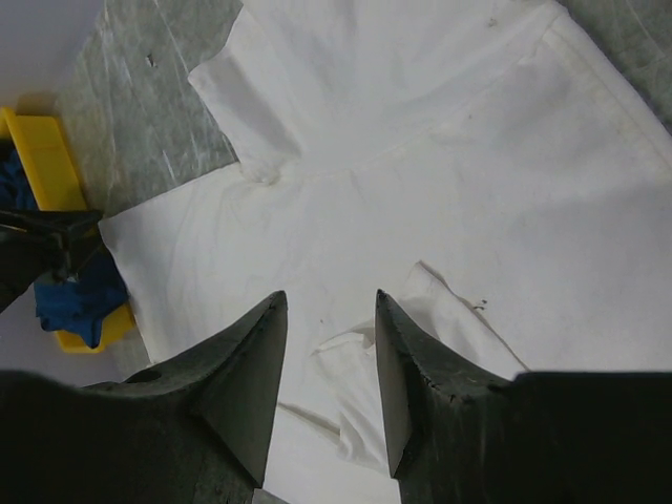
Q: how far in front of the tool tip is the white cloth at 456,135, along the approach
No need to be exact.
A: 10cm
Q: Looking at the image, how far left or right of the fingertips is the white cloth at 456,135? No need to be exact.
A: right by 6cm
